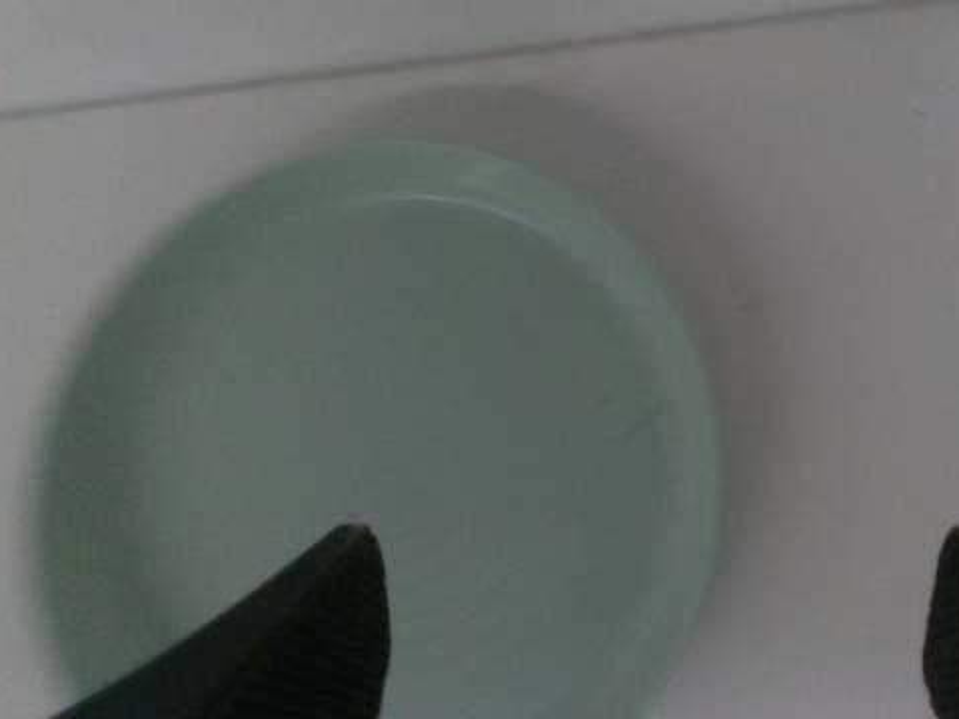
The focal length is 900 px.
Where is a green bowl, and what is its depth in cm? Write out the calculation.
Pixel: (374, 428)
Edge pixels: (57, 405), (718, 453)
Span in pixels = sqrt((718 - 57)**2 + (453 - 405)**2) = 663 px
True span ~ 19.2 cm
Depth = focal length * true span / span in pixels = 900 * 19.2 / 663 = 26.1 cm
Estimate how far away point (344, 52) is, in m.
0.28
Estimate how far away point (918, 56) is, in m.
0.26
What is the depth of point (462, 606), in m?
0.25
